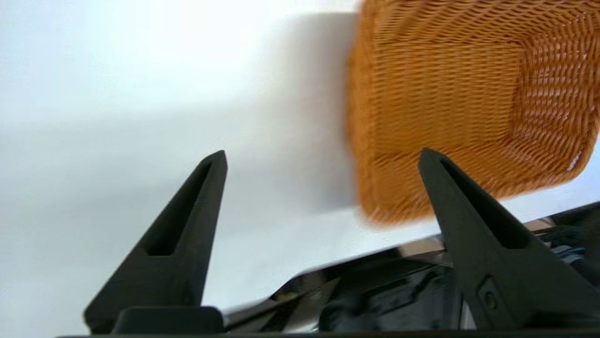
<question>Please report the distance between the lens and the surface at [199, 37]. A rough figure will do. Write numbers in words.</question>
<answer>twenty-five centimetres</answer>
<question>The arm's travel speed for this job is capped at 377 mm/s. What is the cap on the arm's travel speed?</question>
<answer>377 mm/s</answer>
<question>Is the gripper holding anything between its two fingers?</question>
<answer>No, there is nothing held between the fingers.</answer>
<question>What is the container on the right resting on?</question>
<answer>It is resting on a white surface.</answer>
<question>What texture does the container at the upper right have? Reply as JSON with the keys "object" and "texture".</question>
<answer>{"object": "container", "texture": "woven"}</answer>
